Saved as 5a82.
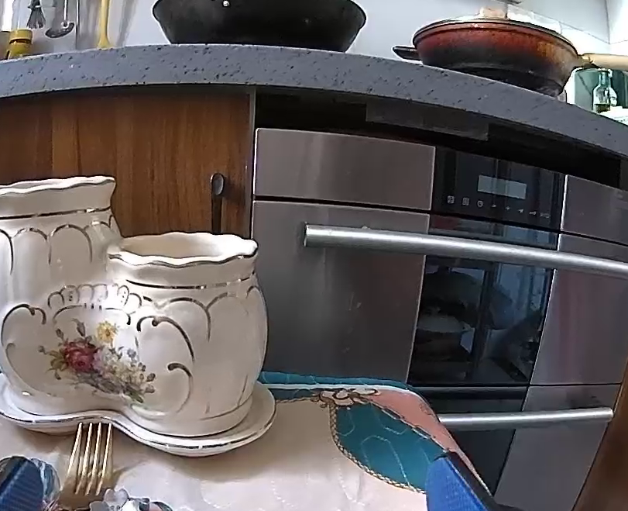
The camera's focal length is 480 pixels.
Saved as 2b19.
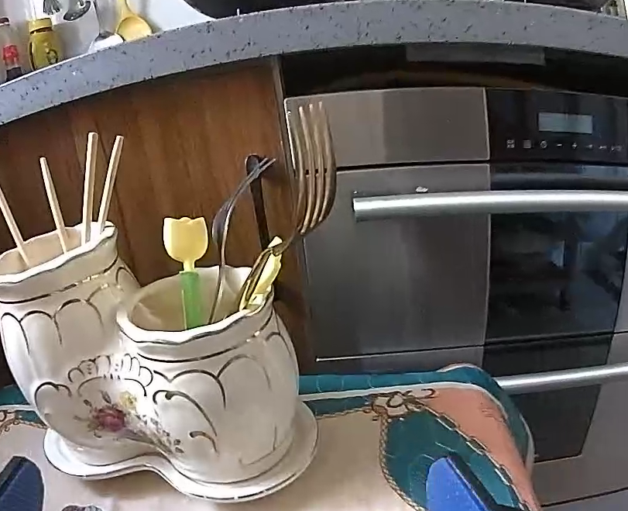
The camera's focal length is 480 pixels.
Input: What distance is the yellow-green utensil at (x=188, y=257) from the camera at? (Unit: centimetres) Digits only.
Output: 25.1
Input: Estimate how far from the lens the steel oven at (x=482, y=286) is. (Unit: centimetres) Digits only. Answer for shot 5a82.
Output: 55.9
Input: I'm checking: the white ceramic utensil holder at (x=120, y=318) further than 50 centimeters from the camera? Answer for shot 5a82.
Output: Nope.
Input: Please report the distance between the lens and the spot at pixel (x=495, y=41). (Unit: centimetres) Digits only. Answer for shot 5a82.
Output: 70.2
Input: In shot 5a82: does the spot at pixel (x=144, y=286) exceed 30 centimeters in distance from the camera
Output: Nope.
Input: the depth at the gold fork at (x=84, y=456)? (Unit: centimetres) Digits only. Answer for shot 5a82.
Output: 22.2
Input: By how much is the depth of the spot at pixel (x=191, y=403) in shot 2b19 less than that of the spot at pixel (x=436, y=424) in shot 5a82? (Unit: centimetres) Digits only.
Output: 10.7
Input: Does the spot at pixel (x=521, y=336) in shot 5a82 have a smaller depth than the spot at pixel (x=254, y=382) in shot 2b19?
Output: Nope.
